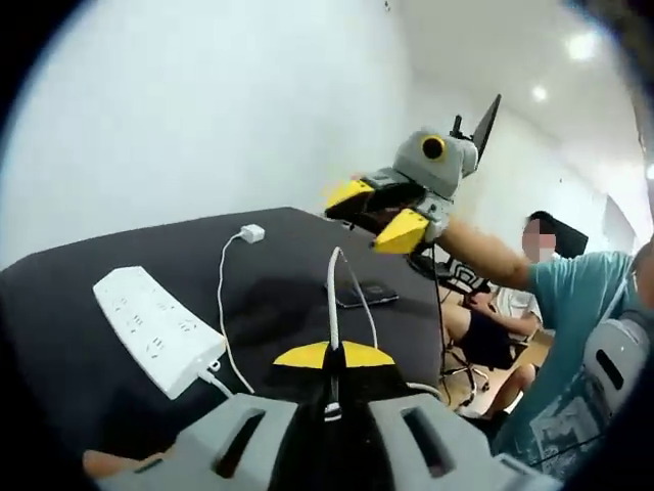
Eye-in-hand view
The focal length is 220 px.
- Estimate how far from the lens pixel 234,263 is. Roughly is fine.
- Roughly 16 in from the viewpoint.
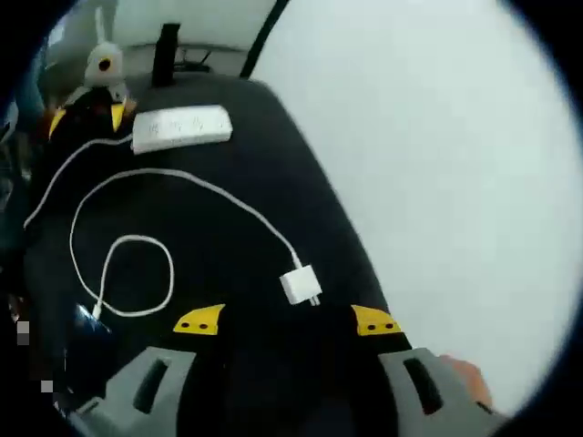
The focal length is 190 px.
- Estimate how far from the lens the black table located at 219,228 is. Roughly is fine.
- Roughly 11 in from the viewpoint.
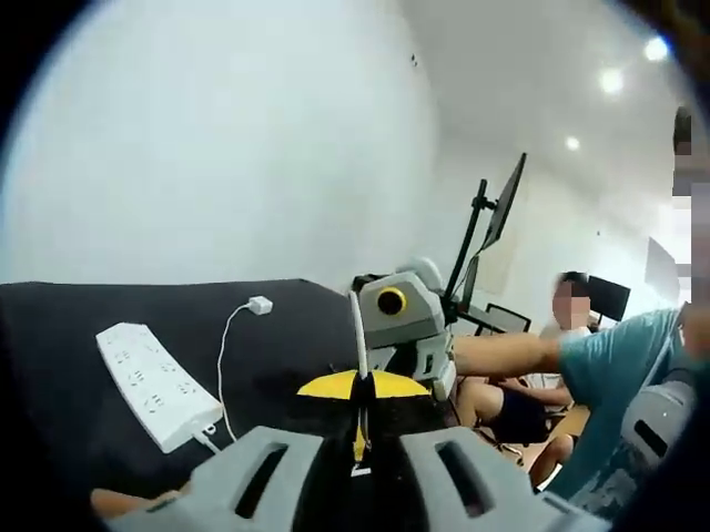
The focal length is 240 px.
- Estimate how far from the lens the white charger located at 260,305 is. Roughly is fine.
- Roughly 21 in from the viewpoint.
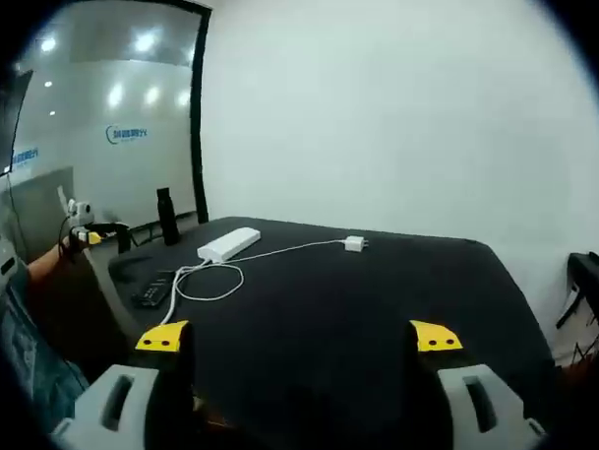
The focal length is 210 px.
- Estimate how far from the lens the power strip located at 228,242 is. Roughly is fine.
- Roughly 23 in from the viewpoint.
